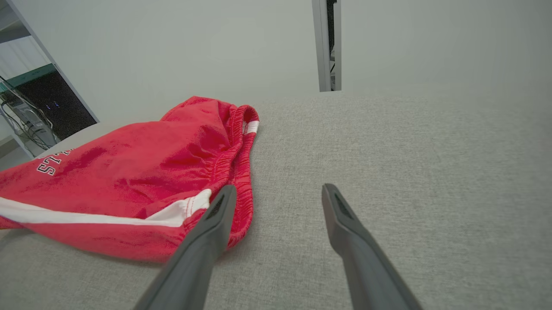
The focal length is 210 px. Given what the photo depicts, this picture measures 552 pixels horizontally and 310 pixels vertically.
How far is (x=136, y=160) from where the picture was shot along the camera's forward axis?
0.208 metres

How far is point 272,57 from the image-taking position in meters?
0.618

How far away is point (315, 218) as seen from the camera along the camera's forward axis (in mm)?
165

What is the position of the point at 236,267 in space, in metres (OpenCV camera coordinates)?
(-0.028, 0.069, 0.151)

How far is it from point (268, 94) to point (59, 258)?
0.613 m

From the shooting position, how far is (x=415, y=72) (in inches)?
21.90

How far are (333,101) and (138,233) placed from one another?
0.975 feet

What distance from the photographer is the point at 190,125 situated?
22.1 centimetres

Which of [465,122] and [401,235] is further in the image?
[465,122]

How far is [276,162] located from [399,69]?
21.31 inches

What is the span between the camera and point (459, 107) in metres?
0.245

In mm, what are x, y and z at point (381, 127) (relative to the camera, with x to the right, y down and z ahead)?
(119, -49, 239)

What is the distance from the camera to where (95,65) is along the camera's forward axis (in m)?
0.752

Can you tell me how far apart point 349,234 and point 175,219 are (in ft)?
0.439

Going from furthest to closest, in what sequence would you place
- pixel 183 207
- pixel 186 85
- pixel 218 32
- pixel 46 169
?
pixel 186 85
pixel 218 32
pixel 46 169
pixel 183 207

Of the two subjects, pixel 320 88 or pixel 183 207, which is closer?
pixel 183 207

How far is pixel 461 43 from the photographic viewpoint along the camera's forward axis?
1.604 feet

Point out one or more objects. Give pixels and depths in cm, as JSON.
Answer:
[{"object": "dark rack", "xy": [38, 108], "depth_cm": 117.7}]
